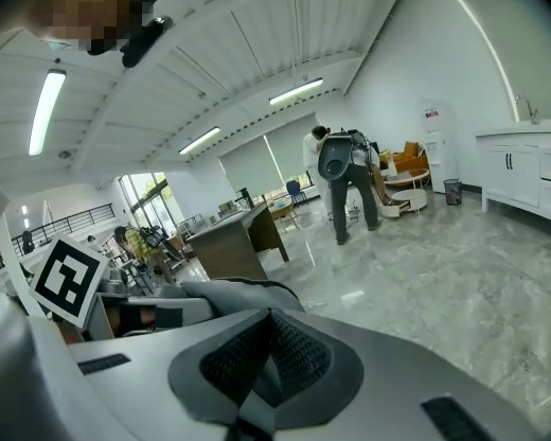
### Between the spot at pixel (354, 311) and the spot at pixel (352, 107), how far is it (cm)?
about 504.5 centimetres

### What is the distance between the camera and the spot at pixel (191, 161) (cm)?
about 468.0 centimetres

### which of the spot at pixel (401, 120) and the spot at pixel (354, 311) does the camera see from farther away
the spot at pixel (401, 120)

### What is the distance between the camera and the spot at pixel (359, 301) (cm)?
about 88.9 centimetres

